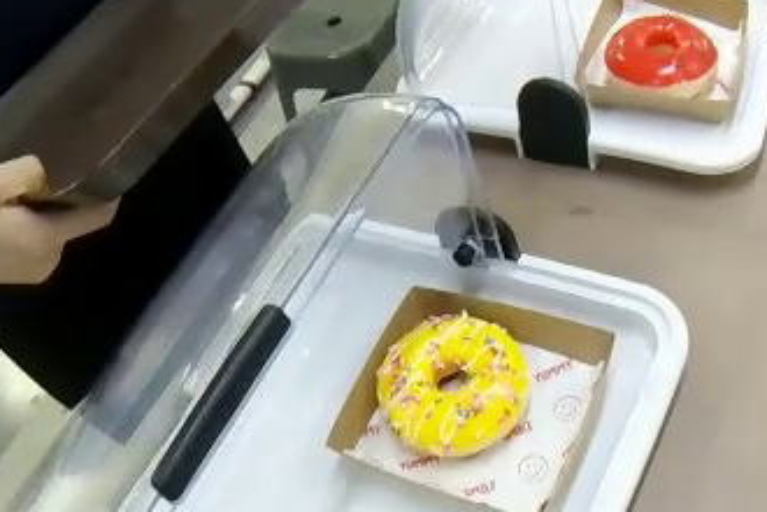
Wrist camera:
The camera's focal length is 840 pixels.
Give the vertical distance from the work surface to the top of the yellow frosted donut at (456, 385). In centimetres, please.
4.0 centimeters
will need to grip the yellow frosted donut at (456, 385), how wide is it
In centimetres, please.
9.1 centimeters
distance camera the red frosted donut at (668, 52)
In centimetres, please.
59.9 centimeters
